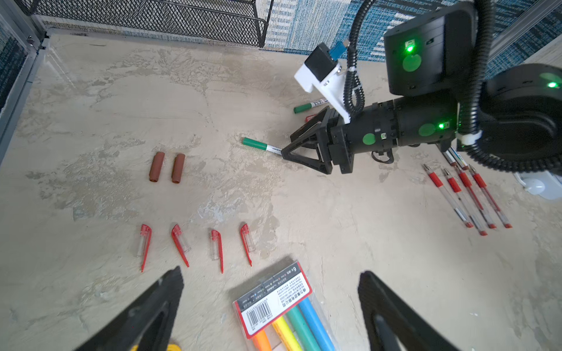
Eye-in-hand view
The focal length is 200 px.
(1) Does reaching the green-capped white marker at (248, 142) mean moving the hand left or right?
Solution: Left, that's it.
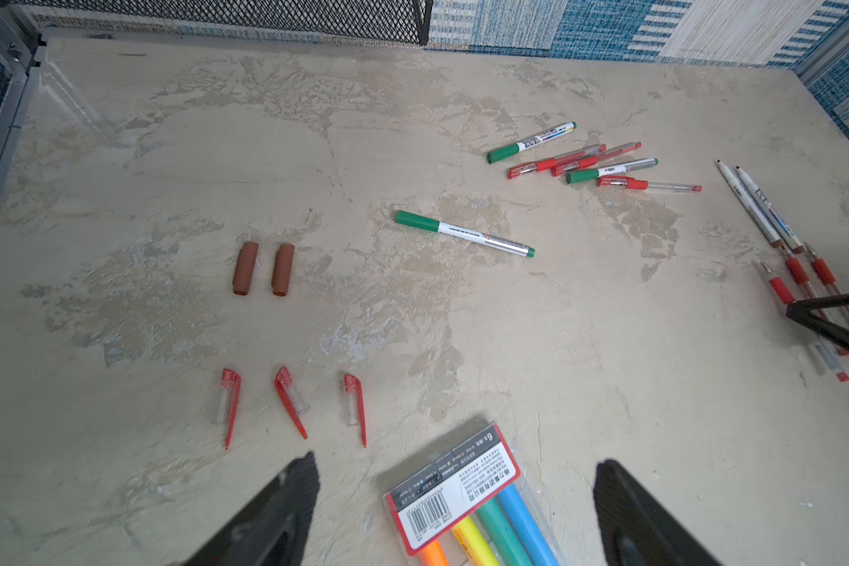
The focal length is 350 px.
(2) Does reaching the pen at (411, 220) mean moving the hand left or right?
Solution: Left, that's it.
